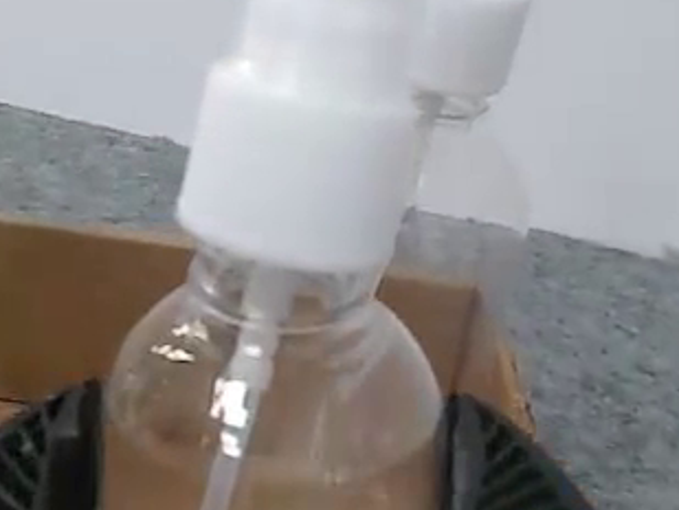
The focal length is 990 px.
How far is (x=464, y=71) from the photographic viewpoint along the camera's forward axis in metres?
0.16

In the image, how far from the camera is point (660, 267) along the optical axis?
34.8 cm

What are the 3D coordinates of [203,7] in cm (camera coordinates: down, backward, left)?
(-9.1, -35.8, 5.0)

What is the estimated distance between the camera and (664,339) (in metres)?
0.31

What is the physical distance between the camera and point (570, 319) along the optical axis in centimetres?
31.2

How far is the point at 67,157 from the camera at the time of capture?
14.45 inches

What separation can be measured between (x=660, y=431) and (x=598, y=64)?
12.2 cm

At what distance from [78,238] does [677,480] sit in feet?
0.52

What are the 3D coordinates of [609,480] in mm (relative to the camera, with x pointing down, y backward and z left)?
(55, -253, -65)

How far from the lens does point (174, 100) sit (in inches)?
14.97

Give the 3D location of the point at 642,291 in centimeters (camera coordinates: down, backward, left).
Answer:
(1.1, -33.3, -9.7)

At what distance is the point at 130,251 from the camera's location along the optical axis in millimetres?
217

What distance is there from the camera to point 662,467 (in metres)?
0.26

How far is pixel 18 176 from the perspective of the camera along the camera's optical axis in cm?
35.0
